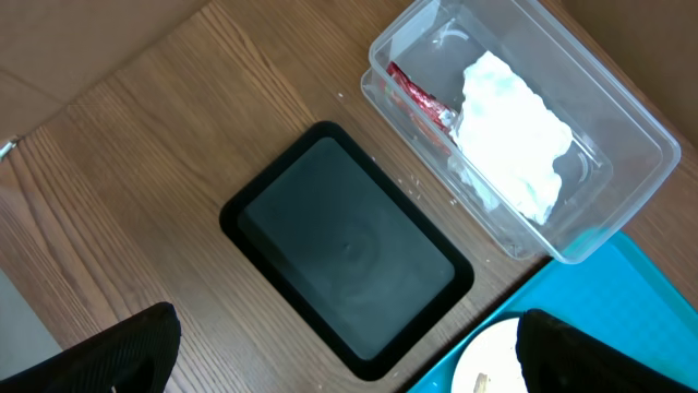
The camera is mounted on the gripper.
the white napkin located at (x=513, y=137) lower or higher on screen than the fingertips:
higher
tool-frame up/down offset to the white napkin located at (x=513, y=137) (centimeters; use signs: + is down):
5.5
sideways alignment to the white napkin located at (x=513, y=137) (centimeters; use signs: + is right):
20.5
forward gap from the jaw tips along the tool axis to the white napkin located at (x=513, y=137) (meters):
0.365
